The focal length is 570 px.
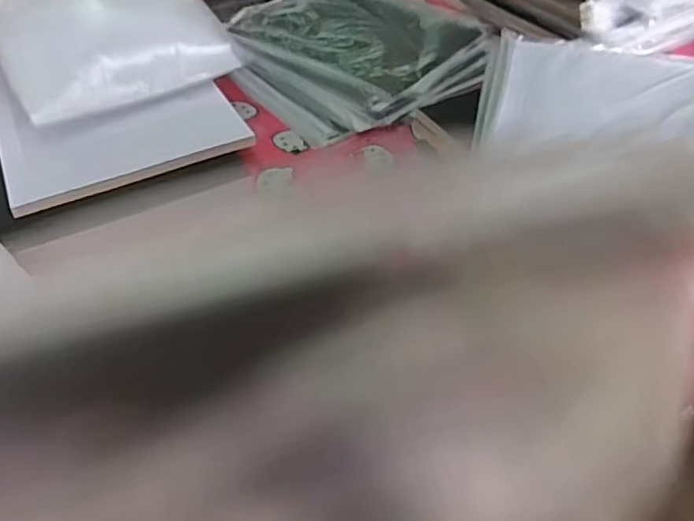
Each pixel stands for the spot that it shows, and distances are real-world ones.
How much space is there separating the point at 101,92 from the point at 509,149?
710 mm

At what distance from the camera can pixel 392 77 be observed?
115.0cm

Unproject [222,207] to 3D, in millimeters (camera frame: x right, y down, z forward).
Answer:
(-199, -88, 922)

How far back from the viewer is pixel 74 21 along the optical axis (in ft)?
3.31

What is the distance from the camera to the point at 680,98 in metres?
0.86

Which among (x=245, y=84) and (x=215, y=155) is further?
(x=245, y=84)

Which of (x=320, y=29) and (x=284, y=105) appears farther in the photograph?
(x=320, y=29)

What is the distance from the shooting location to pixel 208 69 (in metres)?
1.09

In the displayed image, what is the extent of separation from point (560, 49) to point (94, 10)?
2.766 feet

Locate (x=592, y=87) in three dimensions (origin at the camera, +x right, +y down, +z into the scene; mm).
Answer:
(405, -286, 902)

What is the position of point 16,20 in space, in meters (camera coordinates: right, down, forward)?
(-0.587, -0.429, 1.017)

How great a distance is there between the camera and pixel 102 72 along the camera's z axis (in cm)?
100.5

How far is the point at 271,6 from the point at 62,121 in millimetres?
643

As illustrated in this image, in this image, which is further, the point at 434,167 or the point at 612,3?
the point at 612,3

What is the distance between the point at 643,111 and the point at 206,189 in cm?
70.3

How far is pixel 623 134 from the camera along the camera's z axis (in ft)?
2.65

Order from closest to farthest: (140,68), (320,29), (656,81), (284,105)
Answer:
(656,81) < (140,68) < (284,105) < (320,29)

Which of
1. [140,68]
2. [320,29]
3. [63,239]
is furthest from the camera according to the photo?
[320,29]

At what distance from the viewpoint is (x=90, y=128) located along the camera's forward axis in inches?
40.31

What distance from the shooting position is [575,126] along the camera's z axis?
2.713 feet

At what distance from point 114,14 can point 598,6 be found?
3.090ft

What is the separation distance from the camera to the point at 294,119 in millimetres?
1102

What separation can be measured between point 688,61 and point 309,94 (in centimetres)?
69.2
